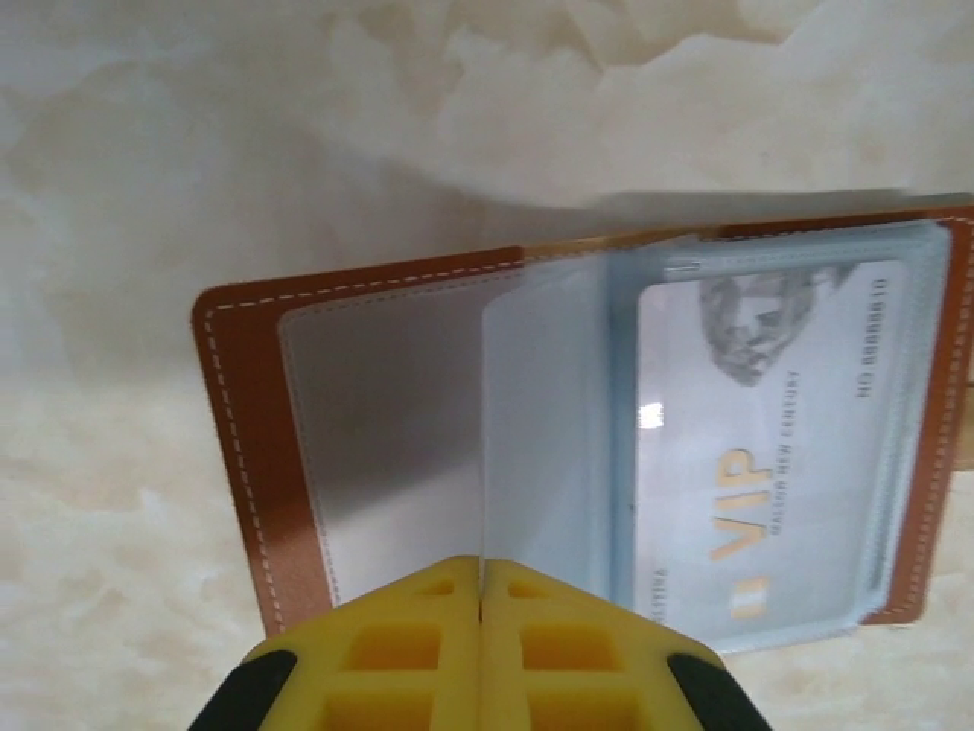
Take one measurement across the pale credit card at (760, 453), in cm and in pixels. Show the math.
Physical size ≈ 5.5 cm
Edges: (636, 451), (882, 456)
Size in pixels = sqrt((882 - 636)^2 + (456 - 451)^2) = 246 px
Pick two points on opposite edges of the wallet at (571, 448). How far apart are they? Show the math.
Physical size ≈ 16.4 cm
Edges: (229, 474), (960, 419)
Size in pixels = sqrt((960 - 229)^2 + (474 - 419)^2) = 733 px
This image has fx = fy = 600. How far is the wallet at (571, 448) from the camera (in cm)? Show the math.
Depth = focal length * physical size / size in pixels = 600 * 16.4 / 733 = 13.4 cm
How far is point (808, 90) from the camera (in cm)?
11.7
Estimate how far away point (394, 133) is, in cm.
11.7
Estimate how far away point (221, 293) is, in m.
0.125
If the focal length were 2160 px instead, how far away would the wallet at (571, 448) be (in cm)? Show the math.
Depth = focal length * physical size / size in pixels = 2160 * 16.4 / 733 = 48.3 cm
